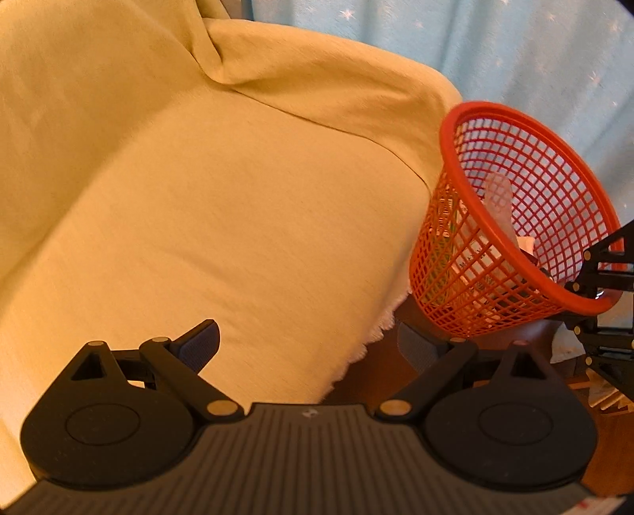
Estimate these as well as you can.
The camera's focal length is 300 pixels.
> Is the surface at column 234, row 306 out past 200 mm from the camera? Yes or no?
yes
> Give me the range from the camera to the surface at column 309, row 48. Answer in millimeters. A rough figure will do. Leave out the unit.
388
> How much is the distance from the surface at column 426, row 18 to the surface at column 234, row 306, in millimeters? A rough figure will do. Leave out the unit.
566
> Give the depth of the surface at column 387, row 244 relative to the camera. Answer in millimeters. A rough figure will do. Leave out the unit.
394
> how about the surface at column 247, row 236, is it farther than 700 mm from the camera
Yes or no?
no
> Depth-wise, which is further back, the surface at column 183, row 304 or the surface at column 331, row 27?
surface at column 331, row 27
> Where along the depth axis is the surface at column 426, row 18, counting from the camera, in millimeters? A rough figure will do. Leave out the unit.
365
